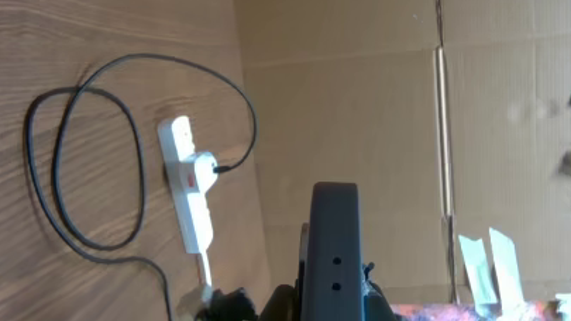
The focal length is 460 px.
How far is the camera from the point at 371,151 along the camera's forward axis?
3.343 ft

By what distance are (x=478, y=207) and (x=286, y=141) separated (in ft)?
1.497

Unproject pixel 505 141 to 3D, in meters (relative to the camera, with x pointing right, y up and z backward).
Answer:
(0.475, 0.041, -0.960)

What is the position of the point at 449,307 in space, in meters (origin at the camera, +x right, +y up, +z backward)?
(0.389, -0.350, -1.075)

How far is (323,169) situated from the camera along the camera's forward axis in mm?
1049

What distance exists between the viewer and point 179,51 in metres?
0.721

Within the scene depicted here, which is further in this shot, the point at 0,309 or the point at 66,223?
the point at 66,223

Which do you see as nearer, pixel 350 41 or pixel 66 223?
pixel 66 223

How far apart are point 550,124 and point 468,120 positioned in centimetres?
17.0

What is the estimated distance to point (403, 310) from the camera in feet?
3.616

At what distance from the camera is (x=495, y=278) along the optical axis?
3.407ft

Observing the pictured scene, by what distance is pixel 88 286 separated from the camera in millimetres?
475

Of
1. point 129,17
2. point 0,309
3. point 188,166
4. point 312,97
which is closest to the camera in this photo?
point 0,309

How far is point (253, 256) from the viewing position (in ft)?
3.297

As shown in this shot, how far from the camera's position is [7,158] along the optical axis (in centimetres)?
38.7

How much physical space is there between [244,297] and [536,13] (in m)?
0.860

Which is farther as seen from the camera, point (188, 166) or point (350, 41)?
point (350, 41)

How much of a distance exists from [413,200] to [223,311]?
762 millimetres

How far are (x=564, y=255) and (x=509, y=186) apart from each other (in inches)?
8.16

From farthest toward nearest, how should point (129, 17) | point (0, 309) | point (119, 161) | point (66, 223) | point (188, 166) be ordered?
1. point (188, 166)
2. point (129, 17)
3. point (119, 161)
4. point (66, 223)
5. point (0, 309)

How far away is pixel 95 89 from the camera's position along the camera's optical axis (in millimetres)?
506

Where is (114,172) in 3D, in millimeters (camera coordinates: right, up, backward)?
(-193, -13, -533)

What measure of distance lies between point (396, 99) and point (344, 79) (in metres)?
0.121
